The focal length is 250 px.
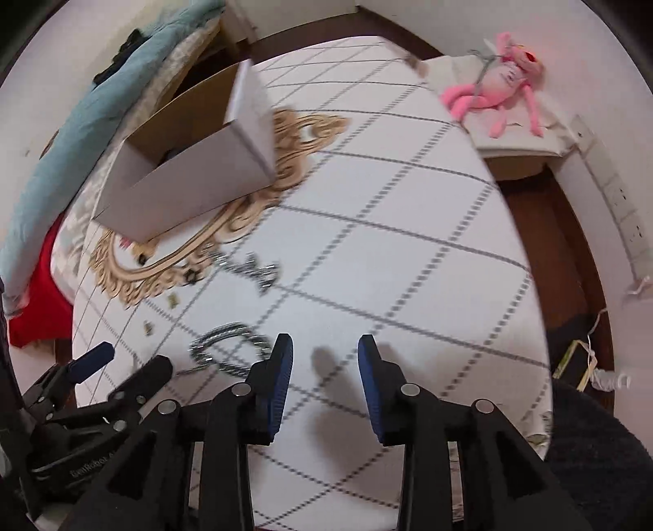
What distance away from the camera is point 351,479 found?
0.387 ft

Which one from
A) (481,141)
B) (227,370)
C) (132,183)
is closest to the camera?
(227,370)

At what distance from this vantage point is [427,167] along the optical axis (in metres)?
0.160

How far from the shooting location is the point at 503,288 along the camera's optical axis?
126mm

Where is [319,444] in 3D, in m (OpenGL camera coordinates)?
(-0.003, -0.102, -0.130)

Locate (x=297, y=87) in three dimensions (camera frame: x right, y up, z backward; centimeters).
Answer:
(-3.1, 21.7, -22.7)

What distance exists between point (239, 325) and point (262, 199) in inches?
3.87

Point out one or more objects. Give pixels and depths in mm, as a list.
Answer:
- pink plush toy (498, 94): 397 mm

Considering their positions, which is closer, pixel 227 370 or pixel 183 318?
pixel 227 370

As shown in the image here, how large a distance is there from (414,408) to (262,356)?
110 millimetres

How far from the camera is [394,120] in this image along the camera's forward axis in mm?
179

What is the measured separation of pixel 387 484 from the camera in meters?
0.112

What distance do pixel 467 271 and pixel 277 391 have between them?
0.408ft

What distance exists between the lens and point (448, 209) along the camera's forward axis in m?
0.148

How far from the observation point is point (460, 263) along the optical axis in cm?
13.7

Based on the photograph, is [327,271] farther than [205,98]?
No

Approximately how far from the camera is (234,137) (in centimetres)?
13.5

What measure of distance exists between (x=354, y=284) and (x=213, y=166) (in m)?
0.128
